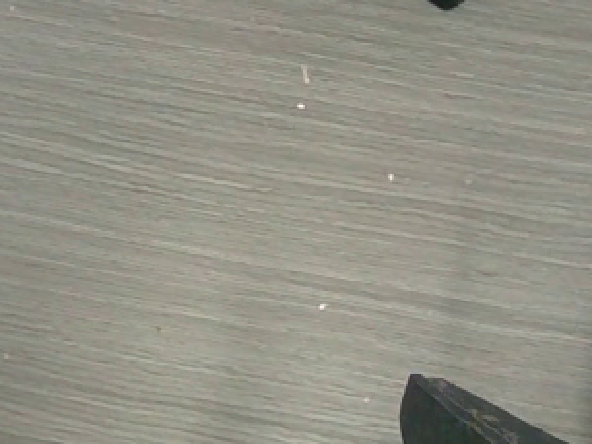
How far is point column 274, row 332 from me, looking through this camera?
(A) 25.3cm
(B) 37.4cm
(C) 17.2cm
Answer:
B
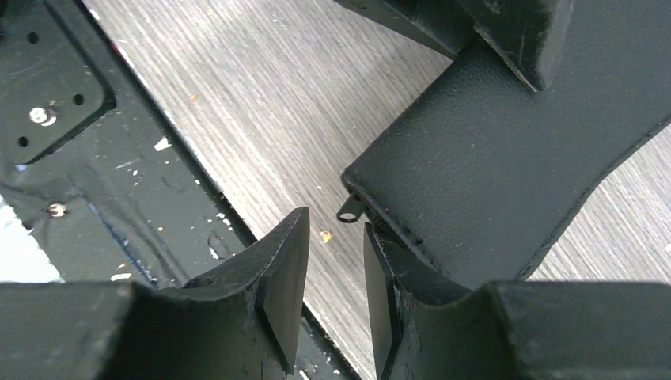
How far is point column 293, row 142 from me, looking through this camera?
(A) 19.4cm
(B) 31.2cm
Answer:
A
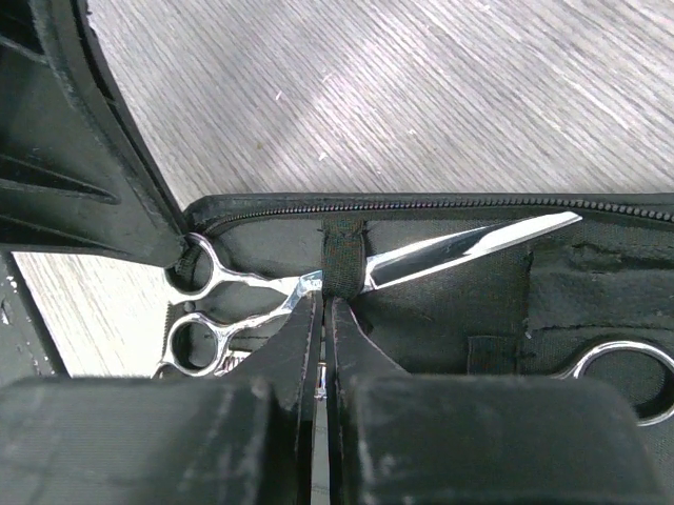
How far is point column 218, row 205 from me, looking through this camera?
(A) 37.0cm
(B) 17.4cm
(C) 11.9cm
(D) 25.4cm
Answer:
B
